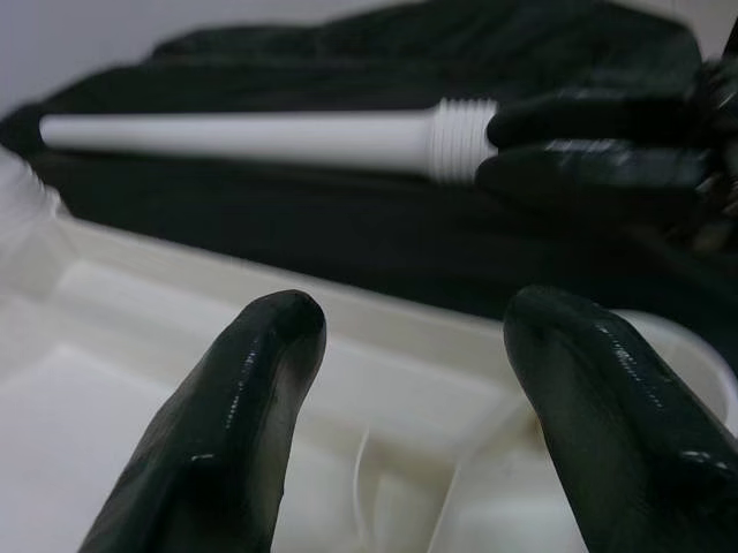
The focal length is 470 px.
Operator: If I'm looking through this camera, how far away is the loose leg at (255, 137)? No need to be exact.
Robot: 30 centimeters
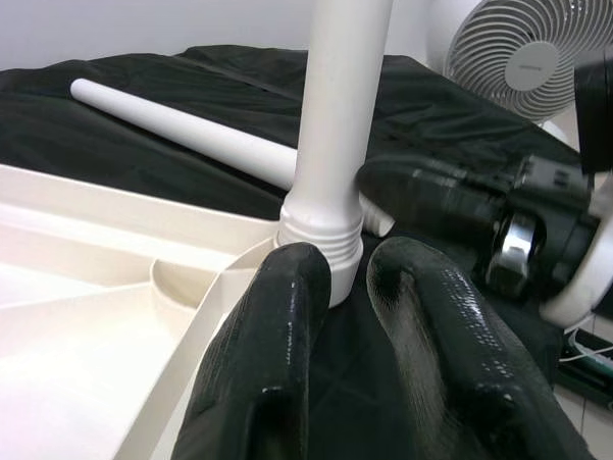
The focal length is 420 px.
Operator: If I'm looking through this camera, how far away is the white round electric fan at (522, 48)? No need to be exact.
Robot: 54 centimeters
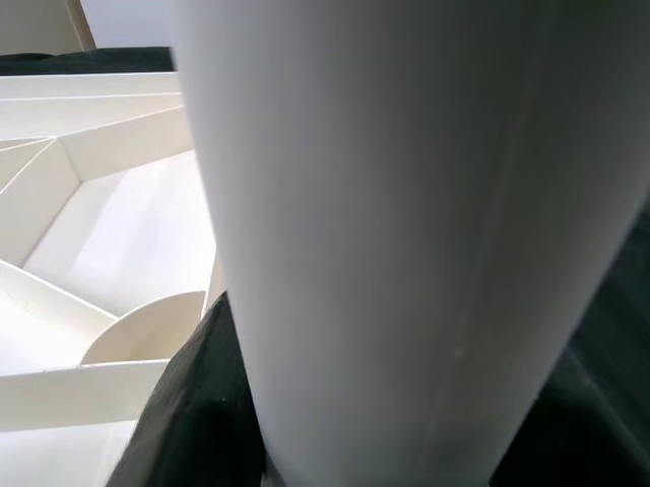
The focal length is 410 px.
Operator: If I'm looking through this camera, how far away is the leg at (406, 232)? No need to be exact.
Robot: 4 centimeters
